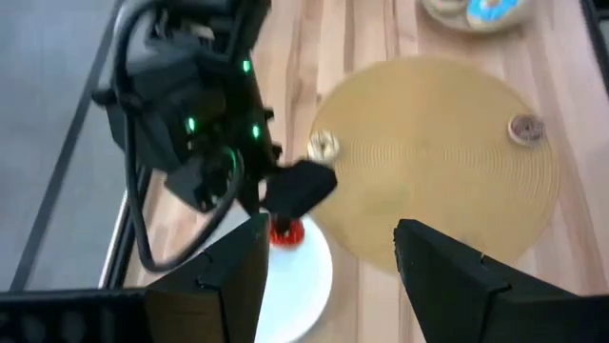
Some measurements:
**Question:** Determine the axial distance between the fingertips and the white plate seen at x=299, y=279. Measure in inches.
**Answer:** 10.2 inches

**Question:** What vertical correction in the tool frame aligns the tool tip with the white plate seen at x=299, y=279? Measure in inches.
**Answer:** Down: 9.0 inches

**Question:** What's the remaining forward stroke to the white donut seen at x=322, y=147? Measure in inches.
**Answer:** 14.6 inches

**Question:** left or right of the gripper, the white plate seen at x=299, y=279?
**Answer:** Left

